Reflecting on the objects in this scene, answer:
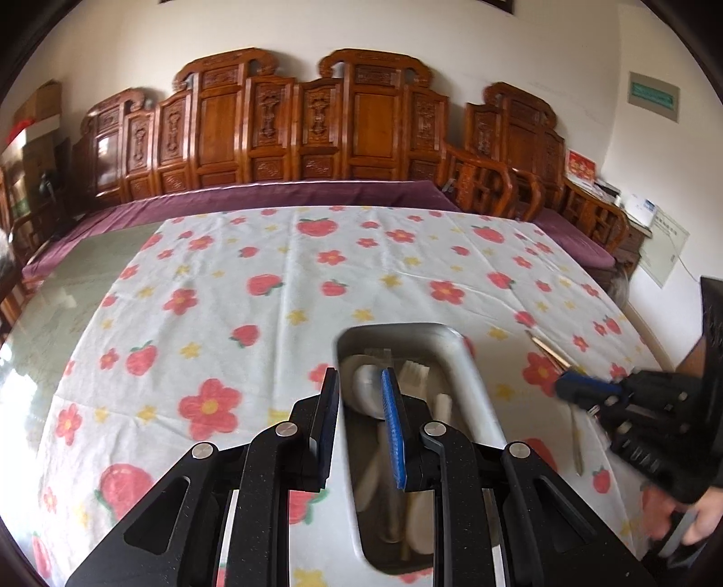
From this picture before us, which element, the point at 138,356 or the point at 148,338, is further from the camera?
the point at 148,338

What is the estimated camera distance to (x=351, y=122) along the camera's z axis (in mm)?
1026

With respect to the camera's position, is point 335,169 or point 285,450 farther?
point 335,169

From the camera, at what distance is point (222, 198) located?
3.037 ft

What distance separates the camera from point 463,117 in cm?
108.5

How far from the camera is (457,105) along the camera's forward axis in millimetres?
1051

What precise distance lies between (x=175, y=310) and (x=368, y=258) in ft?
1.01

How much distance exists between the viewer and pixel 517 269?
47.7 centimetres

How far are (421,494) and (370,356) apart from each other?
0.14m

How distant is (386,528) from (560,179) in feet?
5.97

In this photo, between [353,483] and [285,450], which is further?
[353,483]

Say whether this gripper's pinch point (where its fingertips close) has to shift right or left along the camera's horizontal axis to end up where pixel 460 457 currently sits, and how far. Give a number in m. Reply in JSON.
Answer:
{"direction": "right", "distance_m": 0.027}

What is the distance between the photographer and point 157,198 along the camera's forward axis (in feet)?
3.18

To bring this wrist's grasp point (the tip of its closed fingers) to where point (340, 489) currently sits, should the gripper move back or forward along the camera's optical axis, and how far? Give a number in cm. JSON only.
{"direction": "forward", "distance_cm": 6.2}

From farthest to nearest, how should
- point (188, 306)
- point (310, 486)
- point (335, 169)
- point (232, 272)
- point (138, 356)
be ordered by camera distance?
point (335, 169) → point (232, 272) → point (188, 306) → point (138, 356) → point (310, 486)

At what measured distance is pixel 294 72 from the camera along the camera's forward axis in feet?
2.95

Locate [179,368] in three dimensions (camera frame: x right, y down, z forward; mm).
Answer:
(-204, 68, 259)

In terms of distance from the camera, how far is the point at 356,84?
937 millimetres

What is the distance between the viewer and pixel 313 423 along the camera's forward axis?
8.3cm

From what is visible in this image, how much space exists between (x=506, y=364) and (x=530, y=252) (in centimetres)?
37.7

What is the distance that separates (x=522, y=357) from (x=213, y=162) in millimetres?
1342

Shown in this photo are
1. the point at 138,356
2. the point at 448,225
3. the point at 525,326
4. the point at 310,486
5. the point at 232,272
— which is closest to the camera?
the point at 310,486

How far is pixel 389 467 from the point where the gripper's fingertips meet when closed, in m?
0.12

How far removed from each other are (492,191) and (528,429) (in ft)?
2.70

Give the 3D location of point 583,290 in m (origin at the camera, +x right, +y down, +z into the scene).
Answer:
(0.479, -0.037, 0.458)

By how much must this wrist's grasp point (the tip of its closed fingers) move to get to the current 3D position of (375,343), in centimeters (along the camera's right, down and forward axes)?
(1.4, 0.1, 13.8)

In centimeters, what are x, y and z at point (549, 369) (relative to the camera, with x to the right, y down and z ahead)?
(24.8, 8.2, 29.9)
